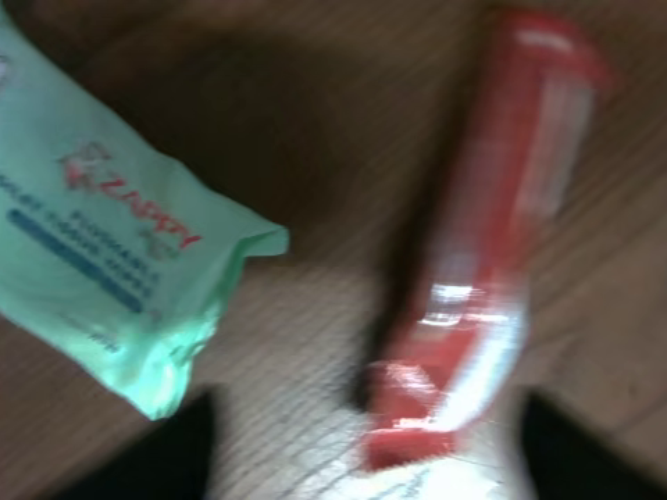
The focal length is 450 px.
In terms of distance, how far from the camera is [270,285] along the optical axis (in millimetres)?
174

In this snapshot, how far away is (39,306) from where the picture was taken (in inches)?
5.76

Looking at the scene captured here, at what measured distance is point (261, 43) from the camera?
0.563 feet

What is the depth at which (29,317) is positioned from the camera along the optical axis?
0.145m

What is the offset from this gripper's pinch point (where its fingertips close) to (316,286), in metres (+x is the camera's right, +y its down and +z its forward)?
(-0.012, -0.020, 0.080)

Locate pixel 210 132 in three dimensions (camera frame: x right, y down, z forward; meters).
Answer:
(-0.045, -0.044, 0.171)

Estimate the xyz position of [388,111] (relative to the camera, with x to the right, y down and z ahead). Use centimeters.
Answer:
(2.2, -5.4, 17.6)

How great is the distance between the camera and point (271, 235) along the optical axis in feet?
0.476

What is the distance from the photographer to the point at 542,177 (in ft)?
0.598

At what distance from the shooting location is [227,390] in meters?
0.173

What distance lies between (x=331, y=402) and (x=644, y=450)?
14.2 cm

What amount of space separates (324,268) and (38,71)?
0.110 meters

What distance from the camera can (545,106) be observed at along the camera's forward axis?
18.2cm

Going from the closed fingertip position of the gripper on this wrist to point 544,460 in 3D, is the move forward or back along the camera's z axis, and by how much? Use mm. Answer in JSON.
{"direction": "back", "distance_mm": 22}

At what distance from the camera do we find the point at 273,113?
0.172 m

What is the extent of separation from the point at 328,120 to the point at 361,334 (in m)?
0.084

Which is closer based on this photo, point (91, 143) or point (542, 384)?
point (91, 143)

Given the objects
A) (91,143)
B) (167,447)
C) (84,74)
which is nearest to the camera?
(167,447)

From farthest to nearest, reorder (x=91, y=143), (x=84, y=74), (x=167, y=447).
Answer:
(x=84, y=74) → (x=91, y=143) → (x=167, y=447)

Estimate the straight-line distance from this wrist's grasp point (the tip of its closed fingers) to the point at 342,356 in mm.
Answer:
82

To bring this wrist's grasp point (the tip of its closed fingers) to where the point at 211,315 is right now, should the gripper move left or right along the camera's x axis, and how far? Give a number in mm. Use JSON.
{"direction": "left", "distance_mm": 44}

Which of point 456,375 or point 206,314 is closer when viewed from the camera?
point 206,314

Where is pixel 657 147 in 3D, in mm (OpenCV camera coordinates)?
(142, -45, 187)

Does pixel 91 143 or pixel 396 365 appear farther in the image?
pixel 396 365

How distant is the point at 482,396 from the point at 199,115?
0.157m

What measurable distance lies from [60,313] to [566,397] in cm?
19.3

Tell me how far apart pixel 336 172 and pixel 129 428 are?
0.122 meters
